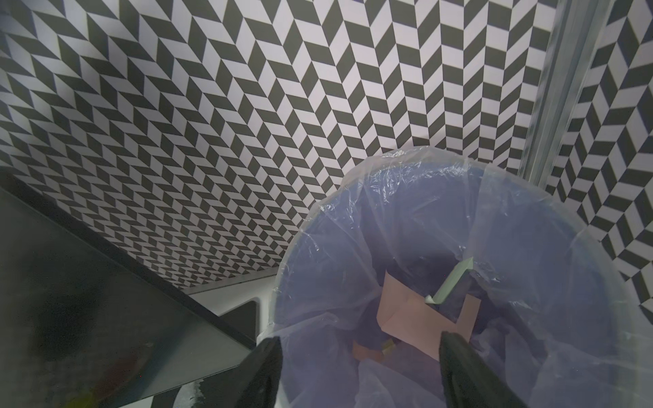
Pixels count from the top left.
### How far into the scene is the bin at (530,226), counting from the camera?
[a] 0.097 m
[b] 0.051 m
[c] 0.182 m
c

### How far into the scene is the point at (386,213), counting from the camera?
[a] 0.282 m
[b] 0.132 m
a

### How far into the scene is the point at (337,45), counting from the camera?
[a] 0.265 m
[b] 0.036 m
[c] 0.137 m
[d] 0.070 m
a

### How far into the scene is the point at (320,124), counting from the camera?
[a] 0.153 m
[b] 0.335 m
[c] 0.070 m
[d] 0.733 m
b

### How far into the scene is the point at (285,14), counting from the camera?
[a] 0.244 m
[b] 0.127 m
a

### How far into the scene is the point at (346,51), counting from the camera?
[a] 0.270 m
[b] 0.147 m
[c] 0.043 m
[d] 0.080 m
a

